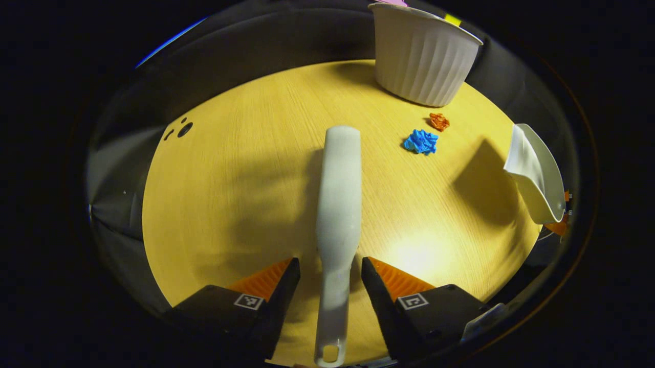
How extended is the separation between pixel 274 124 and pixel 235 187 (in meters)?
0.13

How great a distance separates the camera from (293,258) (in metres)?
0.14

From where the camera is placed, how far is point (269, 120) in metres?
0.24

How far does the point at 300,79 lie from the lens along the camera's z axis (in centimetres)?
29.1

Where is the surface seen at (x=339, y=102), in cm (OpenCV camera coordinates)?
(2.1, -16.6, 24.8)

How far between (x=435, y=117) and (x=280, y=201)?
0.28 m

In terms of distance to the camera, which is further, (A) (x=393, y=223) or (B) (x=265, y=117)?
(B) (x=265, y=117)

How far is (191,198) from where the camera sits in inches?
7.52

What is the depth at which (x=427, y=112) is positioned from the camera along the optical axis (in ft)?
0.76

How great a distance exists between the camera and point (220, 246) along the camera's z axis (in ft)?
0.54

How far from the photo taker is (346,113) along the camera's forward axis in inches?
9.30

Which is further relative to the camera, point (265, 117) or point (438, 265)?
point (265, 117)

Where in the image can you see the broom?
[337, 205]

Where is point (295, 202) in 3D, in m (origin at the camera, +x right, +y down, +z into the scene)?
(-0.036, 0.020, 0.184)

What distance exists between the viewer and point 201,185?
0.20 metres

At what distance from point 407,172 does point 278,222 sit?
169 millimetres

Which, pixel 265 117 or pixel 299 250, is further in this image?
pixel 265 117

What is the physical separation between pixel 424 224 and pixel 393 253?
53 mm

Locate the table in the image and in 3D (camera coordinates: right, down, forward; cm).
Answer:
(230, 205), at (-12.5, 2.7, 18.6)
